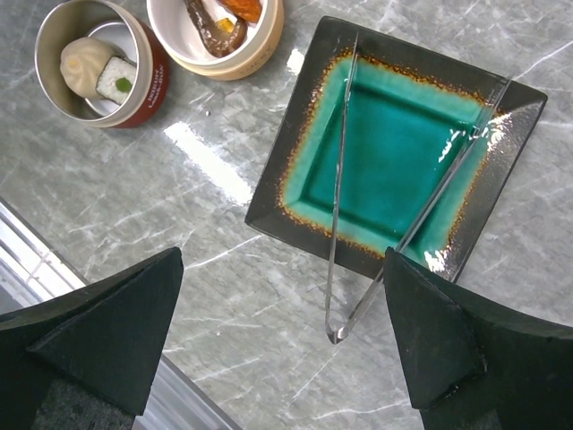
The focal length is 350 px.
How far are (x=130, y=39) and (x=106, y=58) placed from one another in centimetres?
3.4

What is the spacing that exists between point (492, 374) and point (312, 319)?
32.7 cm

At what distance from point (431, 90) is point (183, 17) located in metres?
0.24

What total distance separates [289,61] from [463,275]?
0.27m

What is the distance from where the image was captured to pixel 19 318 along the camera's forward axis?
76mm

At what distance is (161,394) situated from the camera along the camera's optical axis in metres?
0.43

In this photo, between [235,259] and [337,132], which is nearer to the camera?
[337,132]

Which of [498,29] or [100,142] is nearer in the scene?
[498,29]

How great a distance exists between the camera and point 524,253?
0.33 metres

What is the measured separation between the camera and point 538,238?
0.33m

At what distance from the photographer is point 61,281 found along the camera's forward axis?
1.420ft

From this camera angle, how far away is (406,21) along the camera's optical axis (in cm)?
32.0

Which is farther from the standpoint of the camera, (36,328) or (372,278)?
(372,278)

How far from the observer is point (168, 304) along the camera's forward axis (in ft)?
0.44

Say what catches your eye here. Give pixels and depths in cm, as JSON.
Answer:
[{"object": "steel tin", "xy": [153, 85], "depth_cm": 33.6}, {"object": "cream bowl", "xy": [252, 58], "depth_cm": 31.0}, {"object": "square teal tray", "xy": [269, 202], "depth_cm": 34.6}]

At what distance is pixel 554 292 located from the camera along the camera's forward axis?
333mm

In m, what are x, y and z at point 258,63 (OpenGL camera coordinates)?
(-0.033, 0.140, -0.328)

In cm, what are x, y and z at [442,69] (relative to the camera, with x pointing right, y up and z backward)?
(12.9, 12.4, -30.2)
